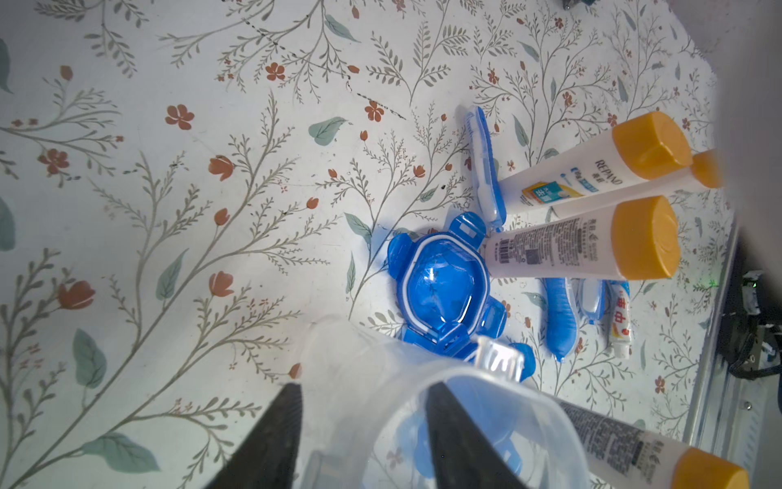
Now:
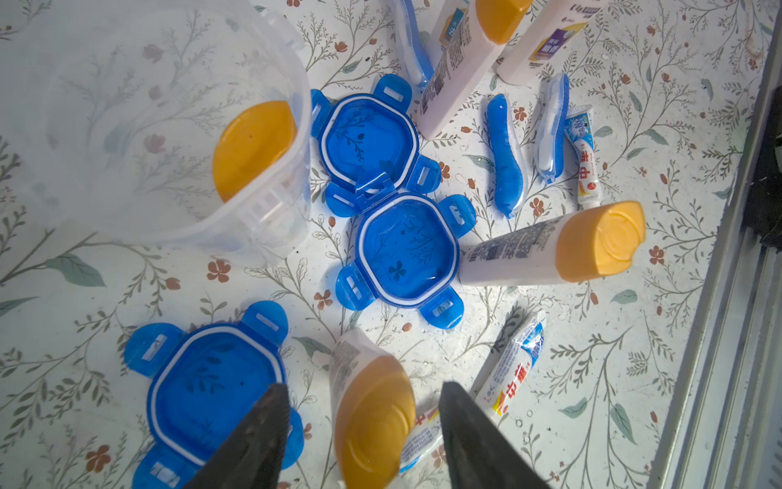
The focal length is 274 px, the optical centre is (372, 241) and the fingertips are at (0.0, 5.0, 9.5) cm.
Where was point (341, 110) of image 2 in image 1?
[422, 250]
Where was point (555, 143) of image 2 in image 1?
[600, 288]
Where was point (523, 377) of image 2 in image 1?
out of view
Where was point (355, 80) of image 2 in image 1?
[431, 210]
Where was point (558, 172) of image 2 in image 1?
[599, 314]
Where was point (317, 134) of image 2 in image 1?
[398, 275]
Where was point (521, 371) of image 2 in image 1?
out of view
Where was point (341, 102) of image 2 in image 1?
[422, 240]
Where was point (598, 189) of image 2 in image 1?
[630, 334]
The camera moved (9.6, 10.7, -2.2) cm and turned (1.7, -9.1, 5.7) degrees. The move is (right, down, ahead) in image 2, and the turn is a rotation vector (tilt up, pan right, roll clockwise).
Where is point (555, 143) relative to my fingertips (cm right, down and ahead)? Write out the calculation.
In image 1: (600, 288)
Lens distortion: small
Without the rotation = (600, 288) rotated by (-1.7, 9.1, -5.7) degrees = (692, 276)
Shift in x = 692 − 555 = 137 px
Pixels from centre = 692 − 372 = 320 px
Depth = (focal length × move right − pixels from centre × move ahead) / shift = (274 × 9.6 − 320 × (-2.2)) / 137 = (2630.4 − (-704)) / 137 = 3334.4 / 137 = 24.3 cm
Right of the camera ≈ 16.3 cm
Down from the camera ≈ -8.2 cm
Offset = (right, down, depth) − fingertips = (16.3, -8.2, 24.3) − (0.0, 5.0, 9.5) = (16.3, -13.2, 14.8) cm
If I closed now, would that point be between the fingertips? no
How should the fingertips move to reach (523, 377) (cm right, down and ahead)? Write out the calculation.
In image 1: out of view, so can't triangulate
Depth by eye ≈ 20.9 cm
Right of the camera ≈ 11.6 cm
Down from the camera ≈ 9.7 cm
Offset = (right, down, depth) − fingertips = (11.6, 9.7, 20.9) − (0.0, 5.0, 9.5) = (11.6, 4.7, 11.4) cm
If I closed now, would that point be between the fingertips? no
